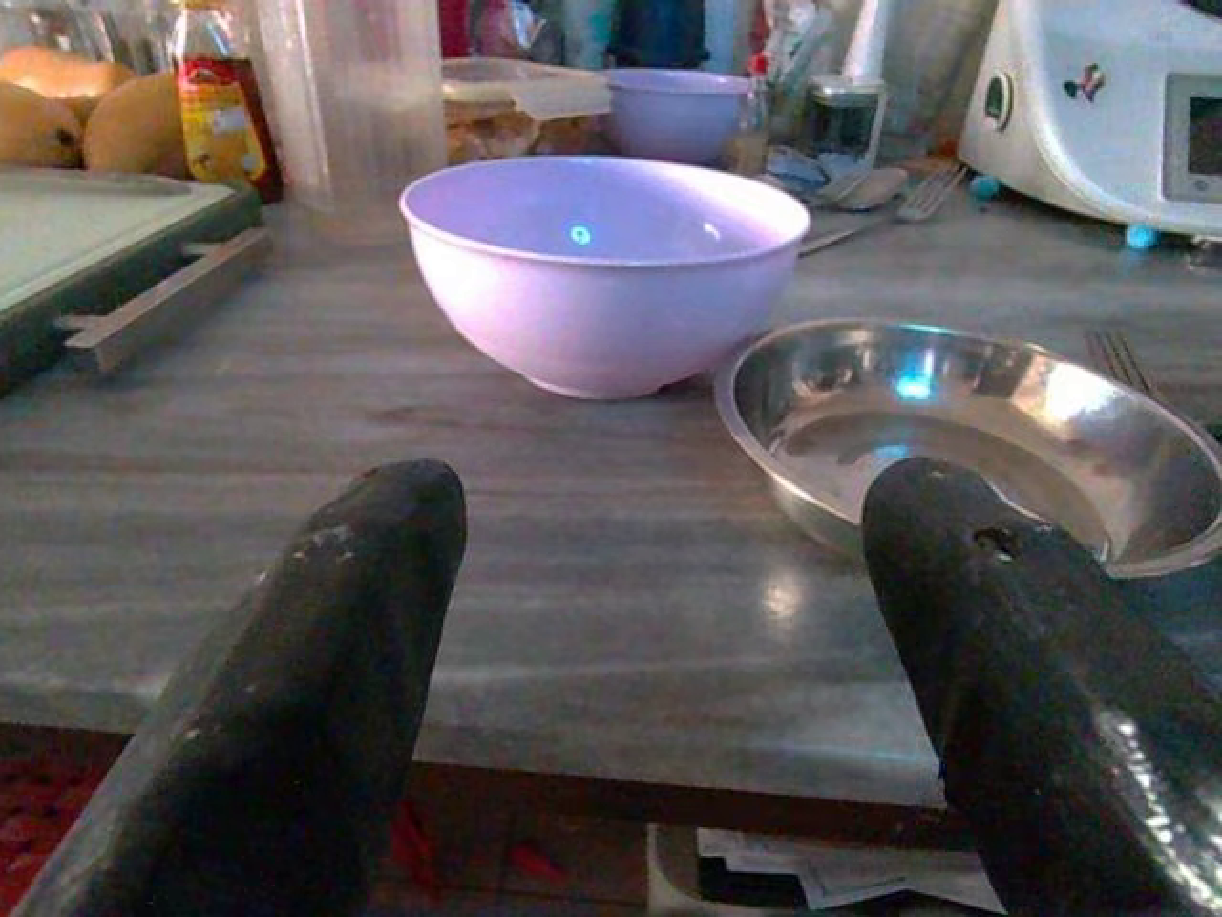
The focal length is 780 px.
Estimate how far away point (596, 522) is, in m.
0.212
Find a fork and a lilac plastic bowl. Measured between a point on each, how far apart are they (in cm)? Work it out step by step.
Fork: at (936, 190), depth ≈ 56.4 cm
Lilac plastic bowl: at (604, 276), depth ≈ 21.6 cm
Offset in the image plane ≈ 27.7 cm
Depth offset = 56.4 − 21.6 = 34.8 cm
Total distance = √(offset in the image plane² + depth offset²) = √(27.7² + 34.8²) = 44.5 cm
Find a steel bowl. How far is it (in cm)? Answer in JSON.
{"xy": [825, 402], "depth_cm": 25.5}
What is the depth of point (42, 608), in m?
0.178
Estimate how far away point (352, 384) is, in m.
0.274
